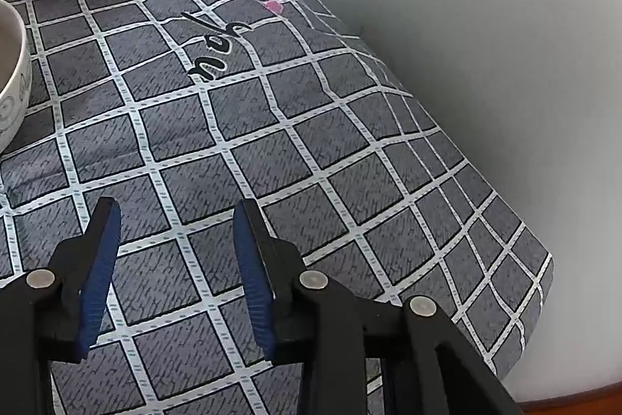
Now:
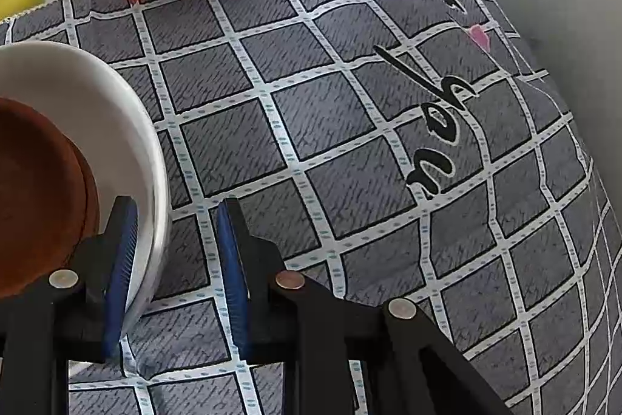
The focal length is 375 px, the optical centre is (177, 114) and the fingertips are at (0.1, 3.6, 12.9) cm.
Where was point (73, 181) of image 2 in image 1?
out of view
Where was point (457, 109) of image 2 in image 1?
[234, 37]
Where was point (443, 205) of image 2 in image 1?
[218, 86]
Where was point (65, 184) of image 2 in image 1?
out of view
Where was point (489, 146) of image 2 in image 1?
[259, 55]
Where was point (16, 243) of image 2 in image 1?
out of view
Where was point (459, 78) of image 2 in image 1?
[240, 22]
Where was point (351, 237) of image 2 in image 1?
[145, 100]
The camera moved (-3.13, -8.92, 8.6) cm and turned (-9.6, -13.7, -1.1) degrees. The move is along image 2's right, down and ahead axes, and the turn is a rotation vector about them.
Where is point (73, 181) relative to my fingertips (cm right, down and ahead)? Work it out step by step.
Same point in image 1: out of view, so can't triangulate
Estimated depth ~ 12.4 cm
Right of the camera ~ -3.6 cm
Down from the camera ~ 2.3 cm
From the fingertips = (right, down, depth) - fingertips = (-3.6, 2.3, 12.4) - (0.1, 3.6, 12.9) = (-3.7, -1.3, -0.5) cm
Would the fingertips close on that exact spot? maybe
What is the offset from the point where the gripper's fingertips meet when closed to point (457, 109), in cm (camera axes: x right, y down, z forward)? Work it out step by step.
Same point in image 1: (234, 37)
Lens distortion: large, but it has little effect on this depth
With the camera's turn undone = (234, 37) rotated by (9.6, 13.7, 1.1) degrees = (340, -38)
Parallax in y = -38 - 109 = -147 px
Pixels from centre = -38 - 114 = -152 px
Depth = (focal length * move down - pixels from centre * move ahead) / parallax = (375 * (-8.92) - (-152) * 8.6) / (-147) = (-3345 - (-1307.2)) / (-147) = -2037.8 / (-147) = 13.9 cm
Right of the camera ~ 13.1 cm
Down from the camera ~ -0.2 cm
From the fingertips = (right, down, depth) - fingertips = (13.1, -0.2, 13.9) - (0.1, 3.6, 12.9) = (13.0, -3.8, 1.0) cm
Would the fingertips close on that exact spot? no
